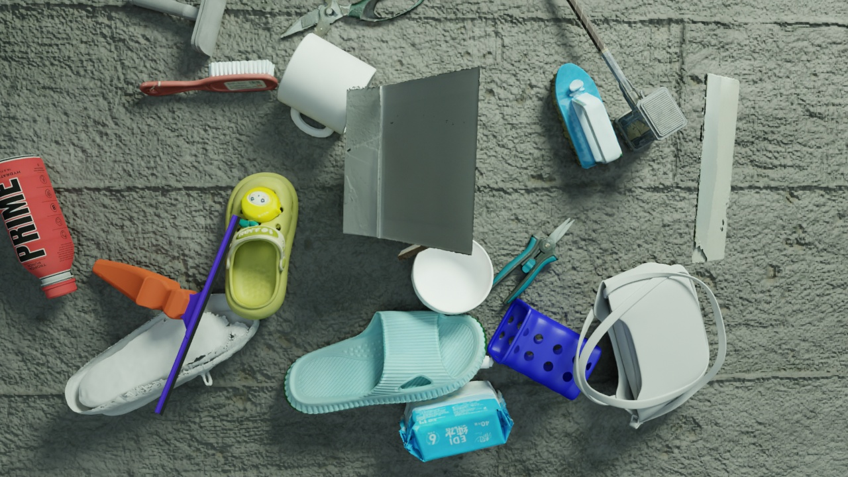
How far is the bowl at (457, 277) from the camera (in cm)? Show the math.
Edge pixels: (411, 276), (494, 276)
True size across the line of sight: about 10.9 cm
Size in the image = 494 - 411 = 83 px
Focal length: about 610 px
Depth = focal length * true size / size in the image = 610 * 10.9 / 83 = 80.1 cm
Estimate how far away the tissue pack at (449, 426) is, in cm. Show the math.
Edge pixels: (401, 440), (505, 403)
True size across the line of sight: about 14.4 cm
Size in the image = sqrt((505 - 401)^2 + (440 - 403)^2) = 110 px
Depth = focal length * true size / size in the image = 610 * 14.4 / 110 = 79.9 cm
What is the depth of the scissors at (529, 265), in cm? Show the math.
Edge pixels: (574, 219), (505, 303)
True size across the line of sight: about 14.9 cm
Size in the image = sqrt((574 - 505)^2 + (303 - 219)^2) = 109 px
Depth = focal length * true size / size in the image = 610 * 14.9 / 109 = 83.4 cm
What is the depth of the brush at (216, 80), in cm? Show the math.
Edge pixels: (139, 85), (277, 79)
True size across the line of sight: about 17.5 cm
Size in the image = sqrt((277 - 139)^2 + (85 - 79)^2) = 138 px
Depth = focal length * true size / size in the image = 610 * 17.5 / 138 = 77.4 cm
